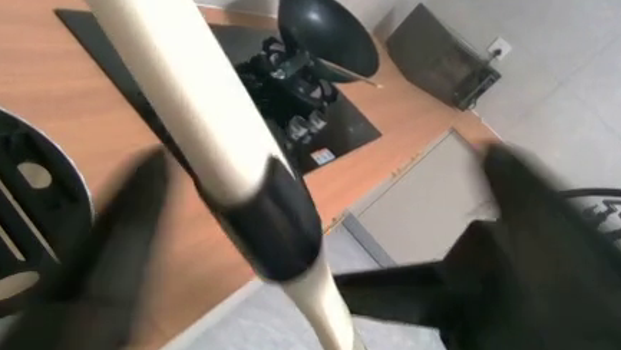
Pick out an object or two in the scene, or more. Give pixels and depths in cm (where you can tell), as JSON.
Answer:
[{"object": "pan", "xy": [323, 29], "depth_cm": 98.1}, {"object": "holder", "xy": [52, 215]}, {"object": "handle", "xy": [168, 85]}]

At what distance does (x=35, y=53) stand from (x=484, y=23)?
4.946ft

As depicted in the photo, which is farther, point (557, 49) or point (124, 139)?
point (557, 49)

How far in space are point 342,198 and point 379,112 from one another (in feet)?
1.460

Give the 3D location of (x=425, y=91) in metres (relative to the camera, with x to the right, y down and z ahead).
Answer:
(0.384, -0.284, 1.598)

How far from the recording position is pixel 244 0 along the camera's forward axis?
1.008 m

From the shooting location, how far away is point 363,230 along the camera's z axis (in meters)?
1.937

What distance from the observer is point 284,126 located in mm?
824

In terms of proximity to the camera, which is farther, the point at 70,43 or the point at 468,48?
the point at 468,48

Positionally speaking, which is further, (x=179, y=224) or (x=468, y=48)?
(x=468, y=48)

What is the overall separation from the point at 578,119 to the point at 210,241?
1475mm

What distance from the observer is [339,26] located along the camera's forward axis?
995mm

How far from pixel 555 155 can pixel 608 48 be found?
0.376 metres

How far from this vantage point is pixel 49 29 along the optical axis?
2.085 ft

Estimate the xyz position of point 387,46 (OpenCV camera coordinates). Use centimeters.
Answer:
(26.7, -44.8, 164.5)

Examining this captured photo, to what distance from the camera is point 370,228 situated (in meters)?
1.918

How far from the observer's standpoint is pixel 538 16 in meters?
1.595

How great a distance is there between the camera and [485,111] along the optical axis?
67.66 inches
